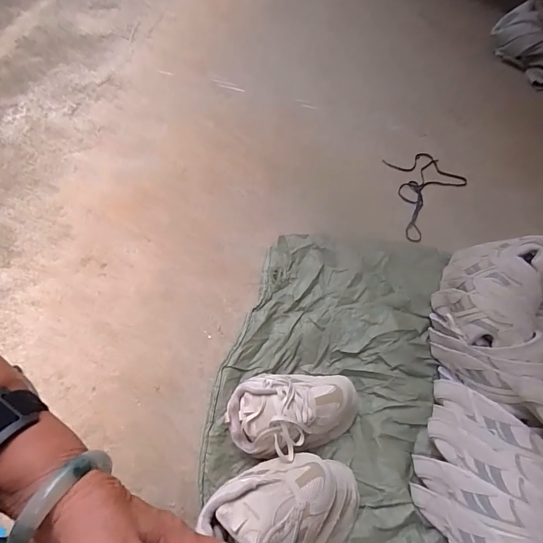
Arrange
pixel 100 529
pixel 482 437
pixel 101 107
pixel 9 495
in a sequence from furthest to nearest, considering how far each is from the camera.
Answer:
pixel 101 107, pixel 482 437, pixel 9 495, pixel 100 529

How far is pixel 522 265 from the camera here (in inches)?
27.20

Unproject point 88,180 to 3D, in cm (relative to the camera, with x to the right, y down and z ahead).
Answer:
(-53.9, -26.8, 109.0)

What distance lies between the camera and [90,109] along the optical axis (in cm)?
133.4

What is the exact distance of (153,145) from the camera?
3.975 feet

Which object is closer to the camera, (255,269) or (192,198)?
(255,269)

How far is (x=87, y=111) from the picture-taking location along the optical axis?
1.327 metres

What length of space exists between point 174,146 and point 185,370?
2.513ft

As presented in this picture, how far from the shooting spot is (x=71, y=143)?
1194mm

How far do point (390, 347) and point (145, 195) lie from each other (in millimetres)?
774

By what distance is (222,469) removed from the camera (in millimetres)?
635

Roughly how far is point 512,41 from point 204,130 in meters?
1.445

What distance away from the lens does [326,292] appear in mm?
817

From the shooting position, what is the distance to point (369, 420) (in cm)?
67.6

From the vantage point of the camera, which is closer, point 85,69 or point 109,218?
point 109,218

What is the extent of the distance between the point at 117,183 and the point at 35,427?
968 mm

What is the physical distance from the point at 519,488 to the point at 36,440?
61.9cm

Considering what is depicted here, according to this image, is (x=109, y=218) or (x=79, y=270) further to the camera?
(x=109, y=218)

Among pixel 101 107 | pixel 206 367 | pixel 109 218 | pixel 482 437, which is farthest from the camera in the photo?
pixel 101 107

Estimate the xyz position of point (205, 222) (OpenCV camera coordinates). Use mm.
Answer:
(-181, -132, 1012)

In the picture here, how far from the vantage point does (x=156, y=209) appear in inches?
40.55

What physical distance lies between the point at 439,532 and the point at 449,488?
0.079 meters

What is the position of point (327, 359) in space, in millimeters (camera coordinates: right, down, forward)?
(113, 177, 748)
